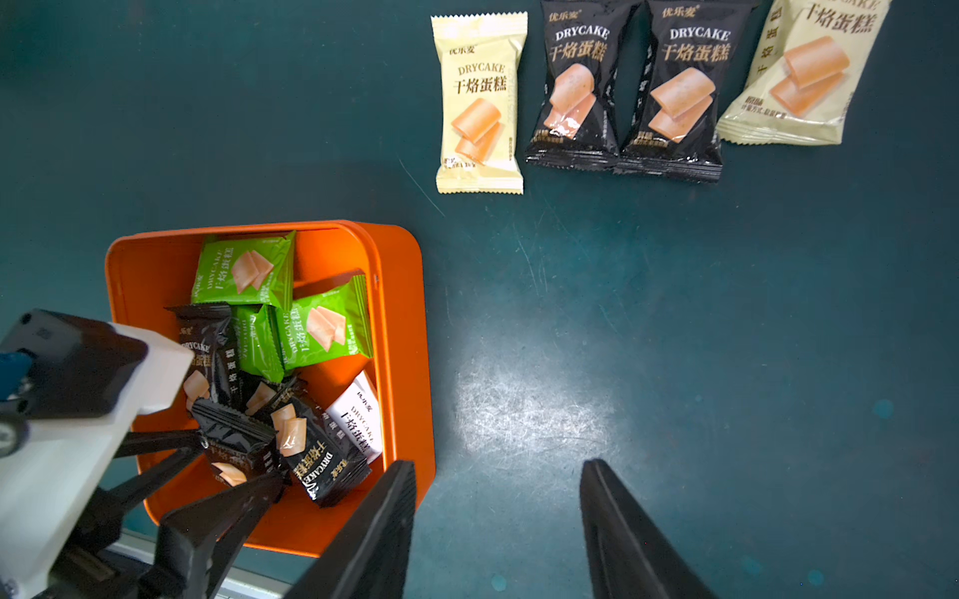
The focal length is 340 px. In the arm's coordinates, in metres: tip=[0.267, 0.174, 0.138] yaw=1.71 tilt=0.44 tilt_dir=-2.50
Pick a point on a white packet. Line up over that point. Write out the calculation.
White packet: at (354, 410)
Where the gripper would land: (526, 362)
Error right in the picture ≈ -0.117 m
Error up in the picture ≈ -0.036 m
Picture right, in the arm's axes = (cos(yaw), sin(yaw)) = (cos(1.71), sin(1.71)) = (-0.139, 0.990)
Picture up, in the arm's axes = (-sin(yaw), cos(yaw)) = (-0.990, -0.139)
Move = error right × picture right + error up × picture up = -0.117 × (-0.139, 0.990) + (-0.036) × (-0.990, -0.139) = (0.052, -0.111) m
Goal = tip + move = (0.267, 0.174) + (0.052, -0.111) = (0.319, 0.063) m
Length of the move = √(0.052² + (-0.111)²) = 0.123 m
Lined up already (within 0.02 m)? 0.123 ≥ 0.02, so no
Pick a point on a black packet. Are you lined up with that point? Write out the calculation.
Black packet: at (671, 146)
Where the gripper would land: (526, 362)
Error right in the picture ≈ 0.075 m
Error up in the picture ≈ 0.119 m
Picture right, in the arm's axes = (cos(yaw), sin(yaw)) = (cos(1.71), sin(1.71)) = (-0.139, 0.990)
Picture up, in the arm's axes = (-sin(yaw), cos(yaw)) = (-0.990, -0.139)
Move = error right × picture right + error up × picture up = 0.075 × (-0.139, 0.990) + 0.119 × (-0.990, -0.139) = (-0.128, 0.058) m
Goal = tip + move = (0.267, 0.174) + (-0.128, 0.058) = (0.139, 0.232) m
Length of the move = √((-0.128)² + 0.058²) = 0.141 m
Lined up (within 0.02 m)? 0.141 ≥ 0.02, so no
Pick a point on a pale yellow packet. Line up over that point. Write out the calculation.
Pale yellow packet: at (817, 38)
Where the gripper would land: (526, 362)
Error right in the picture ≈ 0.137 m
Error up in the picture ≈ 0.162 m
Picture right, in the arm's axes = (cos(yaw), sin(yaw)) = (cos(1.71), sin(1.71)) = (-0.139, 0.990)
Picture up, in the arm's axes = (-sin(yaw), cos(yaw)) = (-0.990, -0.139)
Move = error right × picture right + error up × picture up = 0.137 × (-0.139, 0.990) + 0.162 × (-0.990, -0.139) = (-0.179, 0.113) m
Goal = tip + move = (0.267, 0.174) + (-0.179, 0.113) = (0.088, 0.287) m
Length of the move = √((-0.179)² + 0.113²) = 0.212 m
Lined up already (within 0.02 m)? 0.212 ≥ 0.02, so no
